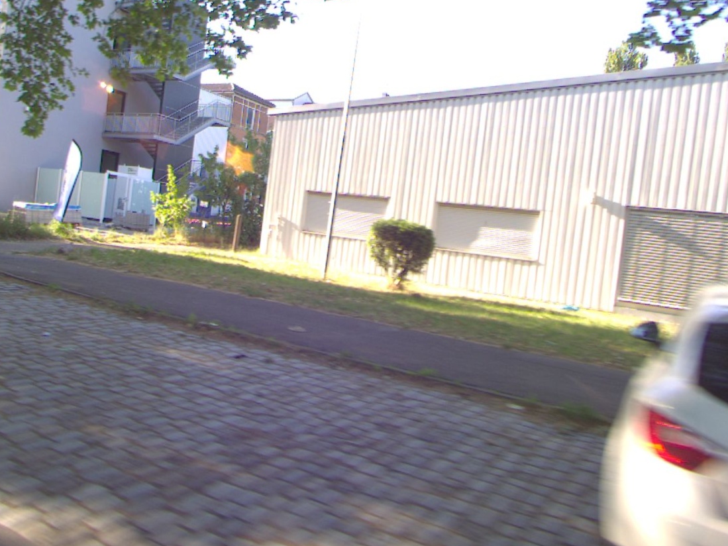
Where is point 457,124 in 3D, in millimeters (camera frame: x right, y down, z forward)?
(2623, -4058, 18571)

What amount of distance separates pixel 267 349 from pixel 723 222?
1257cm

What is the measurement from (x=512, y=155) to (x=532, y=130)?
0.80 metres

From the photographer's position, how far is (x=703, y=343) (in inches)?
108

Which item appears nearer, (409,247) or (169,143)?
(409,247)

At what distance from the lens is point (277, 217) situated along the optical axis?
2144 cm

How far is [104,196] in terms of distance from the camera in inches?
1135

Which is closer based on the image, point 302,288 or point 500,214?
point 302,288

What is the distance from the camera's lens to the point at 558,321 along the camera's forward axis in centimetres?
1205

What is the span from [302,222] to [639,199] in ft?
32.6

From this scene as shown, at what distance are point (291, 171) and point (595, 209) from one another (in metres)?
9.47

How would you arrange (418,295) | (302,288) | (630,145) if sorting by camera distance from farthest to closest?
(630,145) > (418,295) > (302,288)

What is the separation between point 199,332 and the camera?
791 cm

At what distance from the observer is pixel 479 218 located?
1831 centimetres

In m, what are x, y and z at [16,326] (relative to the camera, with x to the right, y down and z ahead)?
(-3.88, 0.58, 7.15)

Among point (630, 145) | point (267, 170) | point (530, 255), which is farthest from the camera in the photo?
point (267, 170)

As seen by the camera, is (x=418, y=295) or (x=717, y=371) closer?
(x=717, y=371)

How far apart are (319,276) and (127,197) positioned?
57.8ft

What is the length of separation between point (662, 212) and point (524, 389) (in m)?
11.3

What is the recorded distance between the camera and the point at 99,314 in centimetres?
839

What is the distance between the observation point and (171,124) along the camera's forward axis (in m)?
33.3

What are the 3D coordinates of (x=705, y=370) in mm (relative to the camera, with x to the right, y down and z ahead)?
(1347, 369, 2665)

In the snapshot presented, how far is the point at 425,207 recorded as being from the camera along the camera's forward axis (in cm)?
1904
